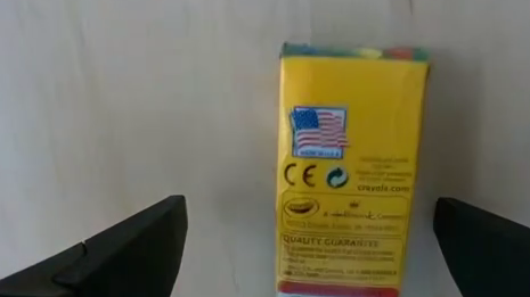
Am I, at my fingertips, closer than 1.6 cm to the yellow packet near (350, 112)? no
